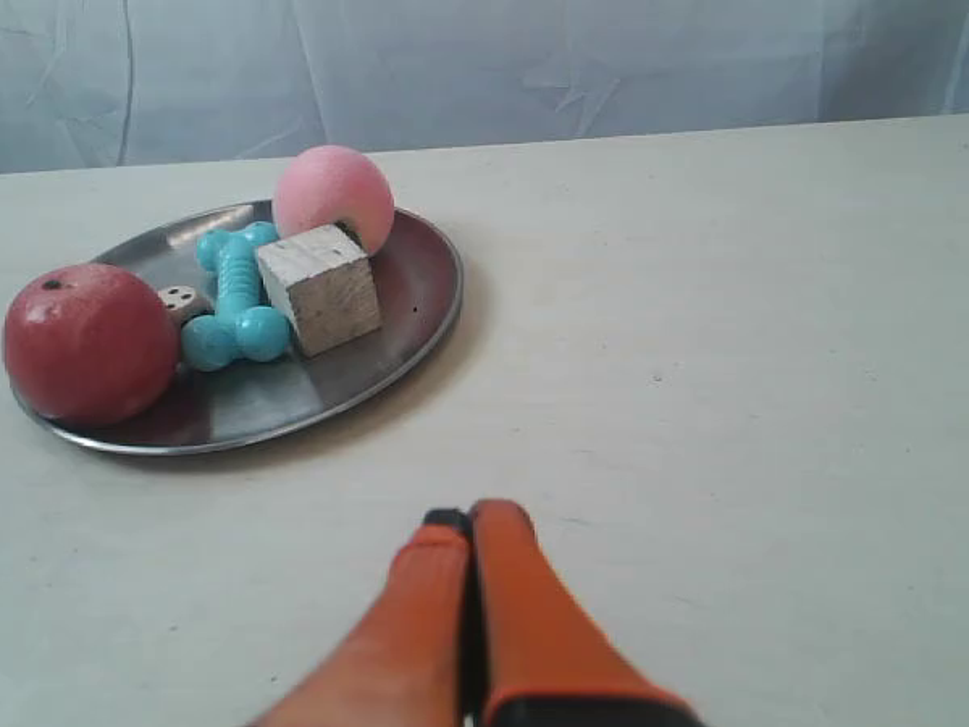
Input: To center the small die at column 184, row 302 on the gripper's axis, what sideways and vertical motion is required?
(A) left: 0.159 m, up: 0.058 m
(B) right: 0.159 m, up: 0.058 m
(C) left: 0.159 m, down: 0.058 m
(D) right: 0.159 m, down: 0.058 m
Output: (C) left: 0.159 m, down: 0.058 m
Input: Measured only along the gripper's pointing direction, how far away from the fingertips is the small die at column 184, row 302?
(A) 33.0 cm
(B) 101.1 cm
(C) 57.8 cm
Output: (A) 33.0 cm
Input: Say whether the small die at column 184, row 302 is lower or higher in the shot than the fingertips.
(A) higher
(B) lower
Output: (A) higher
